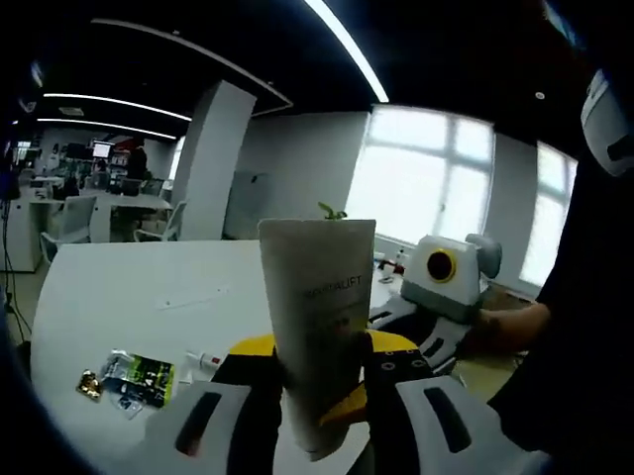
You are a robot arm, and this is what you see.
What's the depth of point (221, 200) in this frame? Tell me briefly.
Judging by eye, point (221, 200) is 3.04 m from the camera.
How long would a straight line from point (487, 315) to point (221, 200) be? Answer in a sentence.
The vector from point (487, 315) to point (221, 200) has a length of 3.45 m.
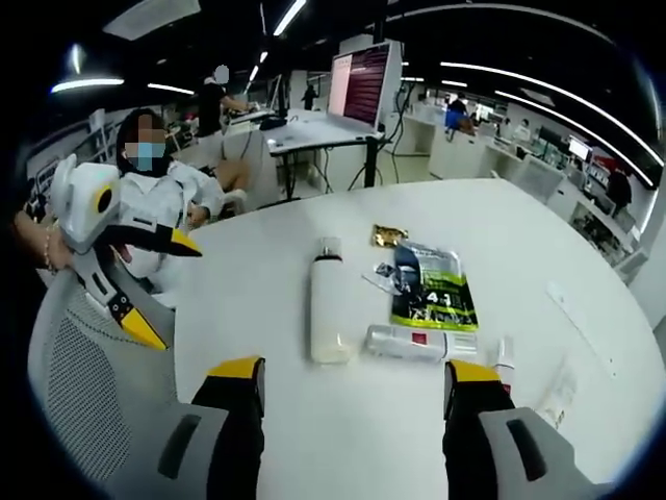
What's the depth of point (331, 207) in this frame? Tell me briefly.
Judging by eye, point (331, 207) is 0.45 m from the camera.
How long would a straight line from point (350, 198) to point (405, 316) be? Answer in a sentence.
The vector from point (350, 198) to point (405, 316) has a length of 0.32 m.
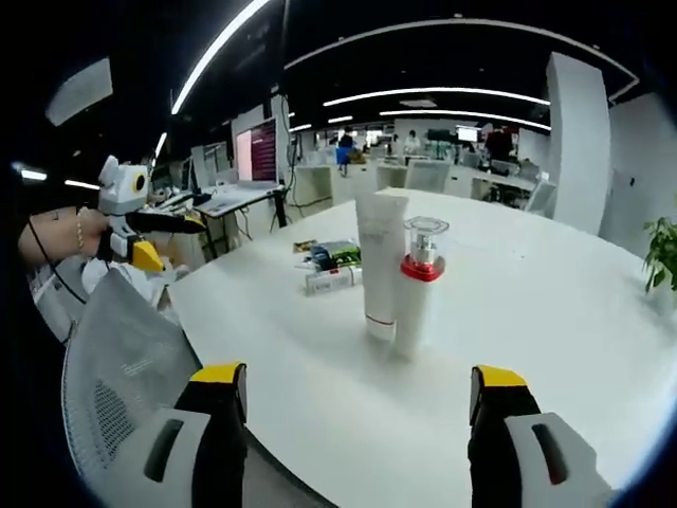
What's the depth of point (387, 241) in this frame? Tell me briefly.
Judging by eye, point (387, 241) is 0.22 m from the camera.
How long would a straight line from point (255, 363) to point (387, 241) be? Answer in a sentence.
The vector from point (255, 363) to point (387, 241) has a length of 0.23 m.
